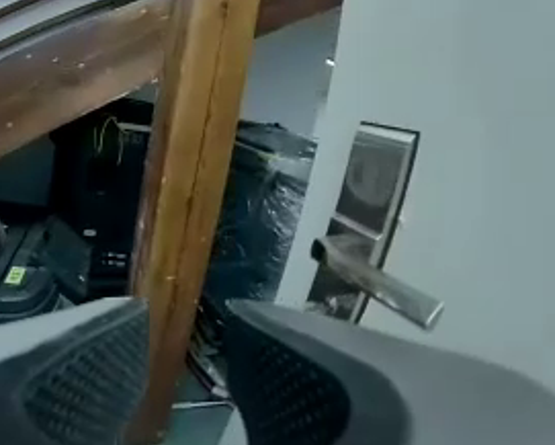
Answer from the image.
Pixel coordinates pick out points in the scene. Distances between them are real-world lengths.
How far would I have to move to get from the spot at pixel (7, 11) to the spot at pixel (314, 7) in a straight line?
~167.3 cm

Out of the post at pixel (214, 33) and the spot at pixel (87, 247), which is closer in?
the post at pixel (214, 33)

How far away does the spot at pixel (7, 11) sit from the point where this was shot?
~99.6 cm

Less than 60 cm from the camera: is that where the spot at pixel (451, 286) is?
yes

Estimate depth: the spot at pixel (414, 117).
~28.6 cm

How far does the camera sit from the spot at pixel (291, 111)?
~274.6 cm

